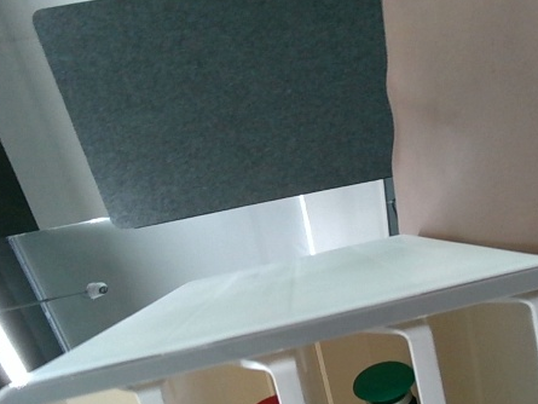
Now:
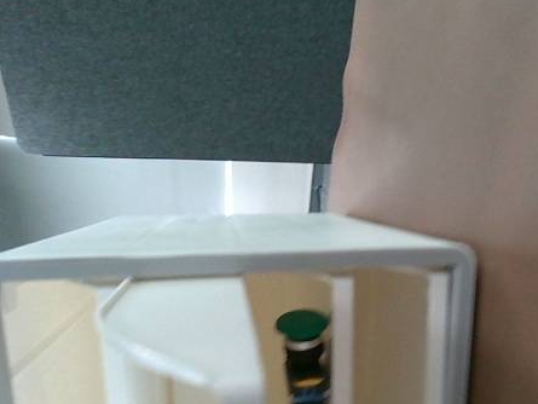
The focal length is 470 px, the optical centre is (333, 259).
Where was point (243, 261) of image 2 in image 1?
[294, 333]
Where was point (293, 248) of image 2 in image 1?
[350, 304]
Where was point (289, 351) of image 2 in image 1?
out of view
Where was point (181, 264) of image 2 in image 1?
[223, 350]
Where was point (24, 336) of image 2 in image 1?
out of view
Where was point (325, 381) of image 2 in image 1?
out of view
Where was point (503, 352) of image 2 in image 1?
out of view
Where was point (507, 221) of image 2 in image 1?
out of view
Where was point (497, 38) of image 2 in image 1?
out of view
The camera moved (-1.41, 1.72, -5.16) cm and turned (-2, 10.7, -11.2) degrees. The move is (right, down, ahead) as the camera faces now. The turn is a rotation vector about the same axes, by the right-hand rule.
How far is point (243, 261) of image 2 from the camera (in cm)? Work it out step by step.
In image 1: (294, 333)
Lens distortion: small
With the camera's turn undone = (294, 333) rotated by (2, -10.7, 11.2) degrees = (191, 301)
Shift in x = 191 − 243 = -52 px
Pixels from centre = 191 − 333 = -142 px
Depth = (focal length × move right − pixels from centre × move ahead) / shift = (470 × (-1.41) − (-142) × (-5.16)) / (-52) = (-662.7 − 732.72) / (-52) = -1395.42 / (-52) = 26.8 cm
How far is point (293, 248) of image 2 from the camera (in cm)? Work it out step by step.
In image 1: (350, 304)
Lens distortion: small
With the camera's turn undone = (350, 304) rotated by (2, -10.7, 11.2) degrees = (255, 282)
Shift in x = 255 − 293 = -38 px
Pixels from centre = 255 − 333 = -78 px
Depth = (focal length × move right − pixels from centre × move ahead) / shift = (470 × (-1.41) − (-78) × (-5.16)) / (-38) = (-662.7 − 402.48) / (-38) = -1065.18 / (-38) = 28.0 cm
